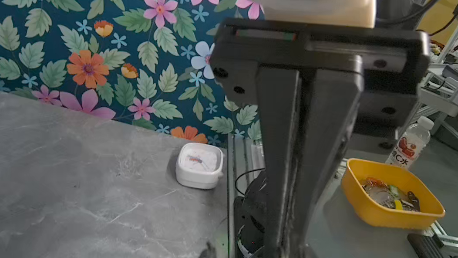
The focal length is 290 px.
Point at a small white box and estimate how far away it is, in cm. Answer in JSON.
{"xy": [199, 167], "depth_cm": 58.7}
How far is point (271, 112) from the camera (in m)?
0.129
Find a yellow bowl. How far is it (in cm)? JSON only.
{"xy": [413, 222], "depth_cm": 68.3}
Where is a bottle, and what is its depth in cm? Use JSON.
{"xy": [413, 140], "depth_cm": 84.6}
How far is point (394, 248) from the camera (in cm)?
63.9
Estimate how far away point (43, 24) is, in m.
0.623
